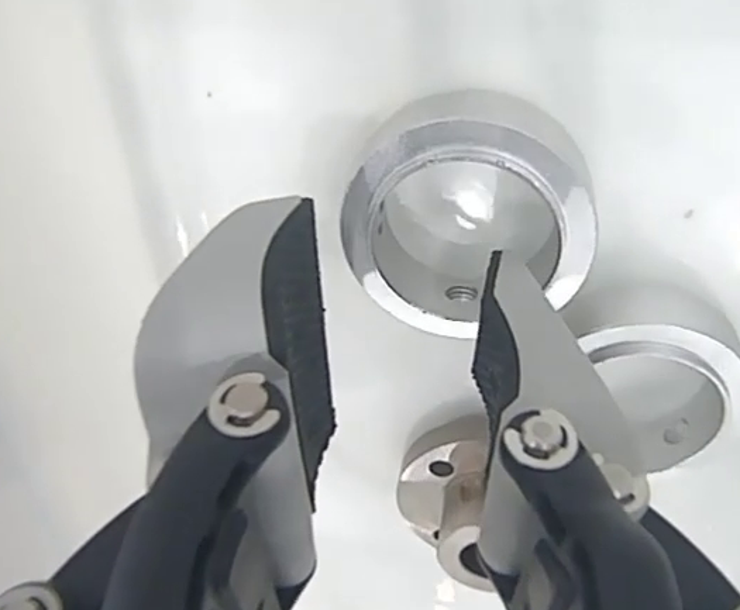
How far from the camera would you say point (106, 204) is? 6.2 inches
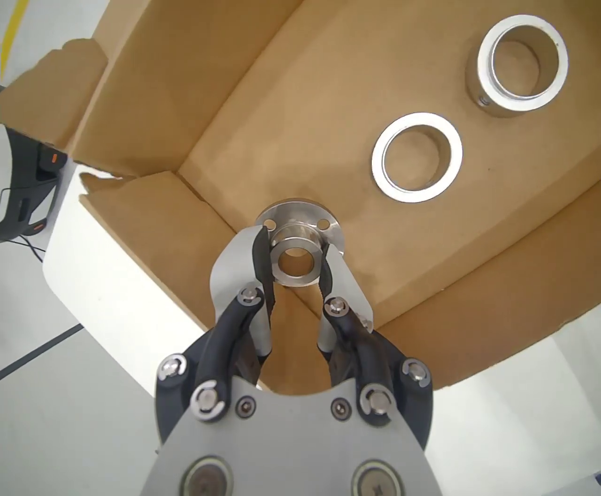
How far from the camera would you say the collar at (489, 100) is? 4.4 inches
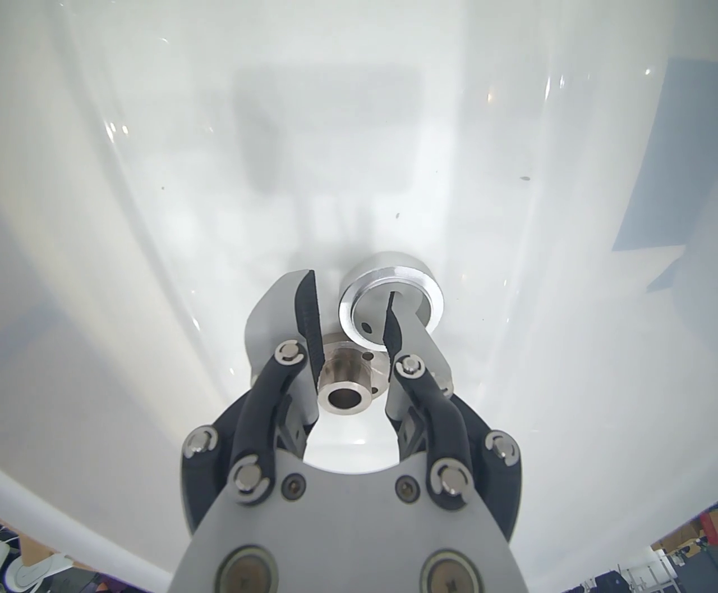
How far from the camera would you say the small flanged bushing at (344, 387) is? 5.5 inches
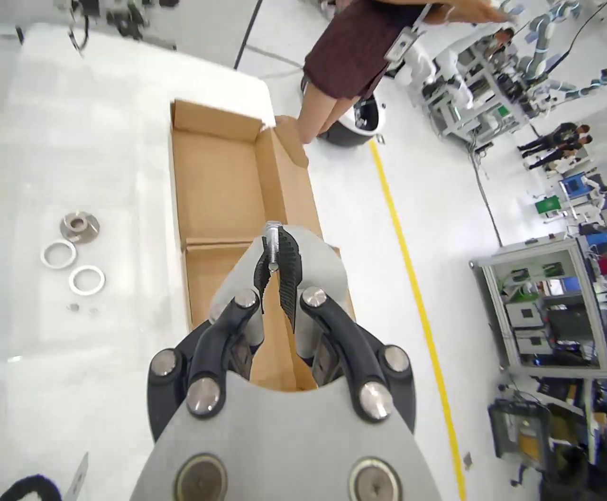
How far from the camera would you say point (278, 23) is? 81.0 inches
